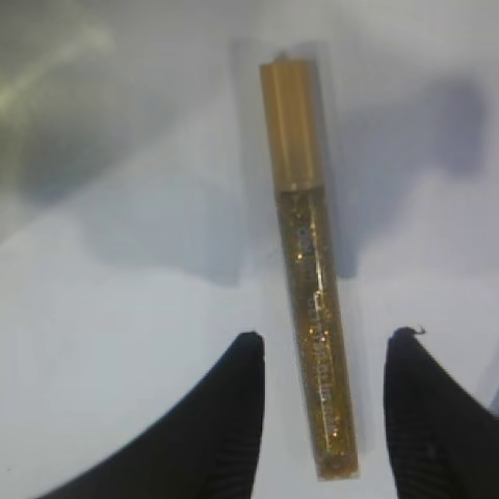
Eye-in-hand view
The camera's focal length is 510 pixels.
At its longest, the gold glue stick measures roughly 131 millimeters.
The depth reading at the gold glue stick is 137 millimeters.
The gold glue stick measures 14 millimeters across.
